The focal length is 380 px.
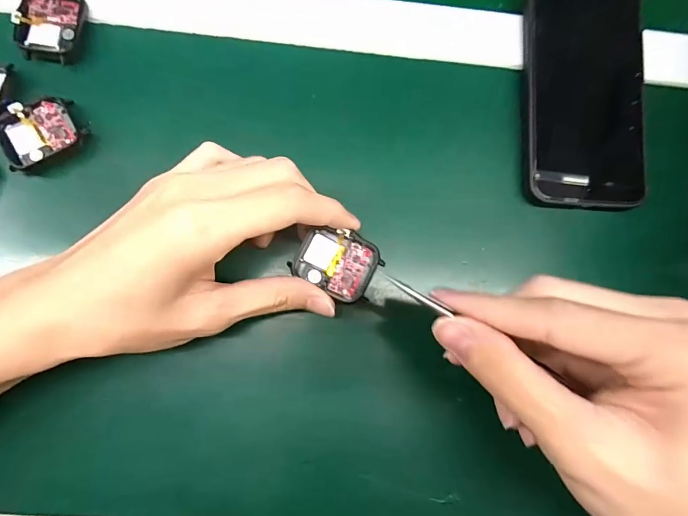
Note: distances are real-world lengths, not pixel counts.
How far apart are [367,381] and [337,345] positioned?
0.03 meters

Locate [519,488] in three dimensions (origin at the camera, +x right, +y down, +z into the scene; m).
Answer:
(0.099, 0.130, 0.211)

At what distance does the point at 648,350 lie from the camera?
0.13 meters

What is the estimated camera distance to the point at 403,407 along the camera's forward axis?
250mm

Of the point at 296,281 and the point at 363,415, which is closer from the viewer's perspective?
the point at 296,281

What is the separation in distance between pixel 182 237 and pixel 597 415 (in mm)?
177

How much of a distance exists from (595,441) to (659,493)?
23 millimetres

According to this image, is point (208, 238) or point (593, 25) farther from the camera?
point (593, 25)

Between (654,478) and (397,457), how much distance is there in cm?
14.5

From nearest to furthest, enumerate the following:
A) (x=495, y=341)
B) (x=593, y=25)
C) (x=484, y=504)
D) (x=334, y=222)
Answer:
(x=495, y=341), (x=334, y=222), (x=484, y=504), (x=593, y=25)

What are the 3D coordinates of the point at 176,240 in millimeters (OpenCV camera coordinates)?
(-72, -7, 160)

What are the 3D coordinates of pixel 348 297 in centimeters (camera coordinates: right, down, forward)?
(0.2, 2.2, 20.7)

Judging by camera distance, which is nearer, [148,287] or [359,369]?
[148,287]

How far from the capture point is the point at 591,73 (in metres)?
0.25

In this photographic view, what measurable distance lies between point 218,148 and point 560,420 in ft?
0.69

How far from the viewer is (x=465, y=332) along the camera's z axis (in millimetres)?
159

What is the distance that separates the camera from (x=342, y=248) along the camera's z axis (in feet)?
0.69

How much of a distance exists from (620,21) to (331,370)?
0.995 feet

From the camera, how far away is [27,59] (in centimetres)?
23.1

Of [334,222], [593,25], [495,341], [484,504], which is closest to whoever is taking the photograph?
[495,341]

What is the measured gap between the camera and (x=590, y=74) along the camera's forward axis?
246mm

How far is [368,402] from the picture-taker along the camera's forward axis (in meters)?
0.25

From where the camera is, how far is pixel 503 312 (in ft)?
0.51
